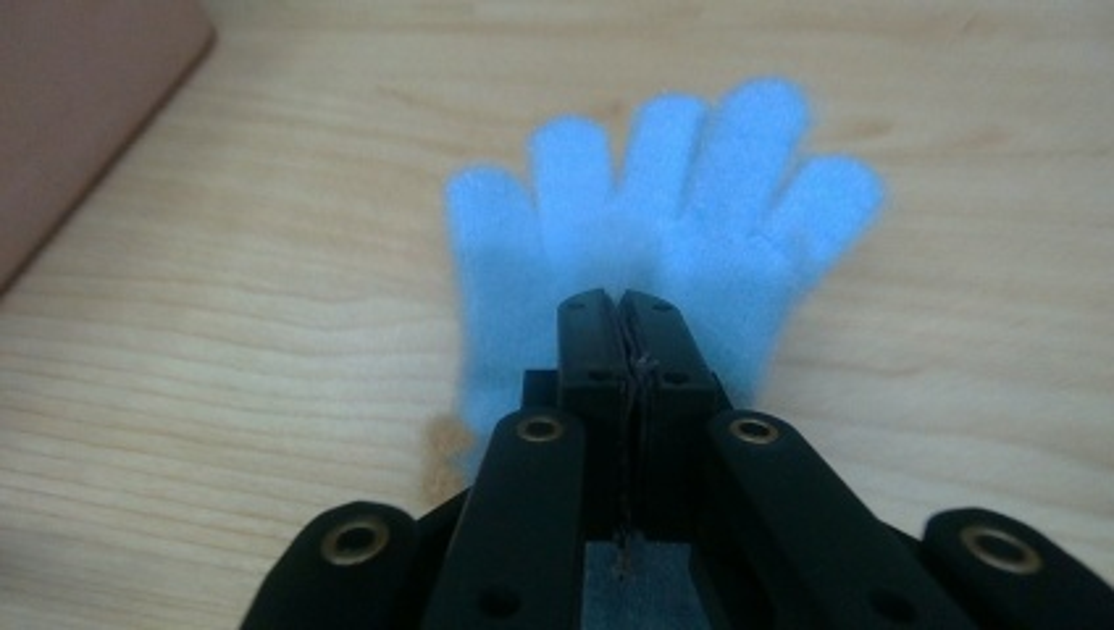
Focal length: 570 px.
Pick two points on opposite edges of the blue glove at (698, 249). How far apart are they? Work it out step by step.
Physical size ≈ 12.4 cm
Opposite edges: (461, 283), (867, 226)
Apparent size = √((867 − 461)² + (283 − 226)²) = 410 px
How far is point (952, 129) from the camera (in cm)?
19.4
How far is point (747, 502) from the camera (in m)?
0.060
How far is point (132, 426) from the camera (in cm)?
16.0
